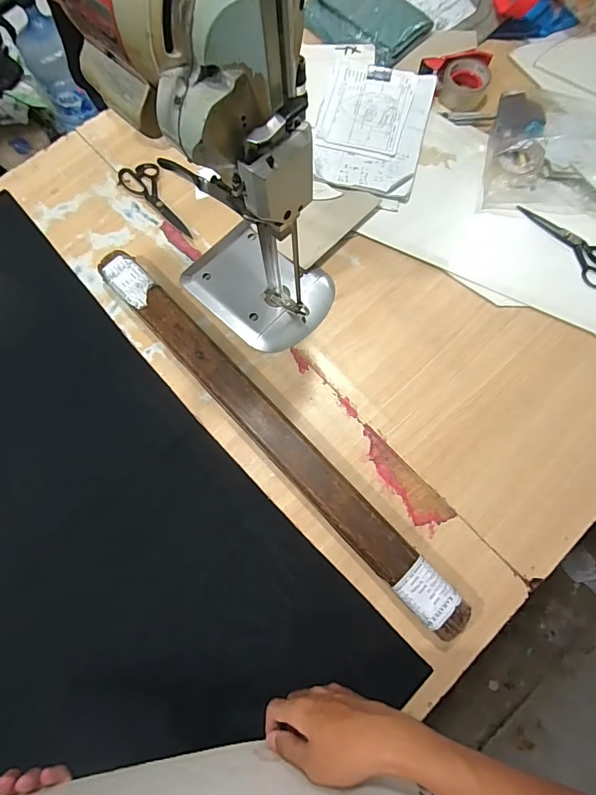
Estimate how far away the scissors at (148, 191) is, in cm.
80.3
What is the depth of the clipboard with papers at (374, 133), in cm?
82.4
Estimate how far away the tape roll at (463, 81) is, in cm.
84.6
